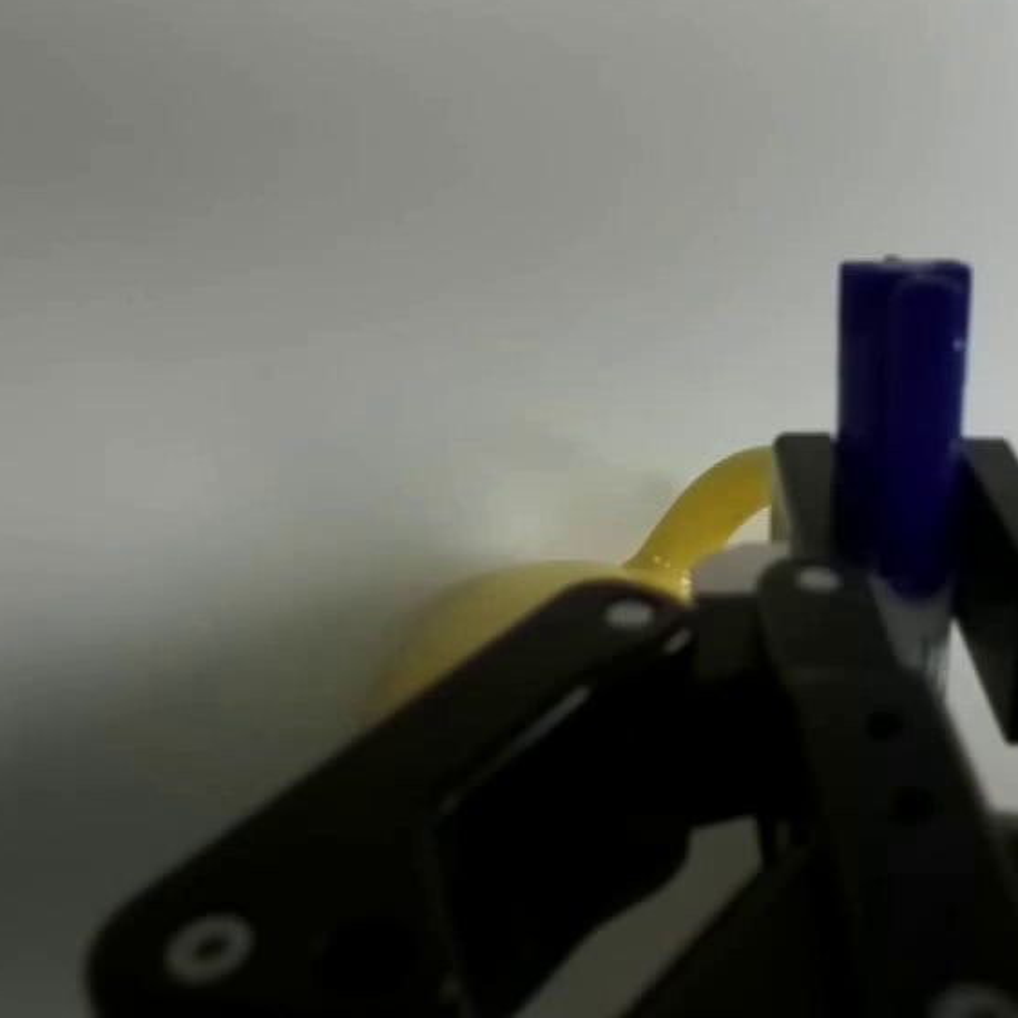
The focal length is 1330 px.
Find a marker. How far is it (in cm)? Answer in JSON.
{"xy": [902, 386], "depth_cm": 14.8}
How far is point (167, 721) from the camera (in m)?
0.261
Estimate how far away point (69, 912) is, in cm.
25.5
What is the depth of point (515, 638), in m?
0.117
